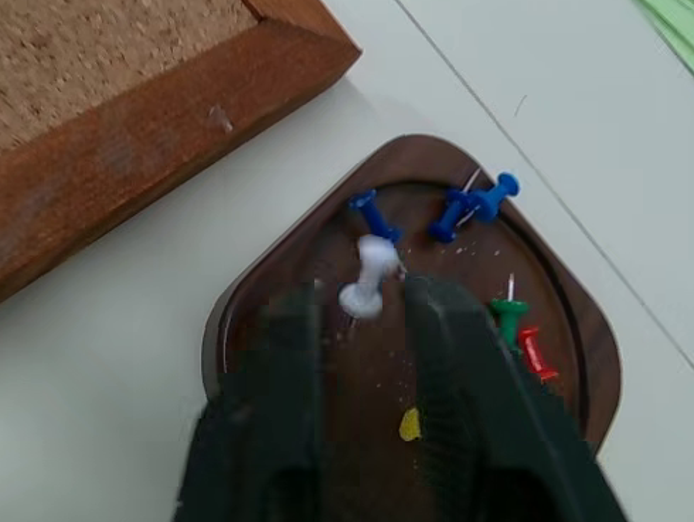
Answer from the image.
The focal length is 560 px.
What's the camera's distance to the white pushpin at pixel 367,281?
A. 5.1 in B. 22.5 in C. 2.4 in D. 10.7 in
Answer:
A
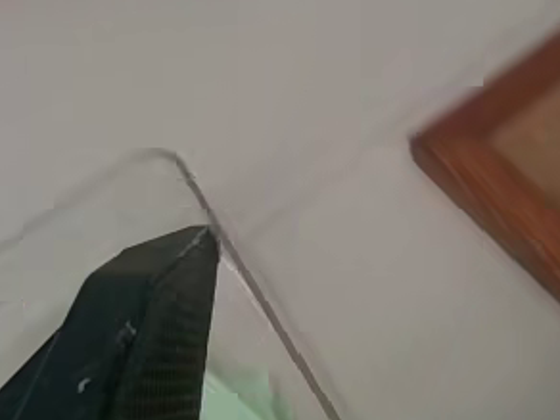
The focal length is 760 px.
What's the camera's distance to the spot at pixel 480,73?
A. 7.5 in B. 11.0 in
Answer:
B
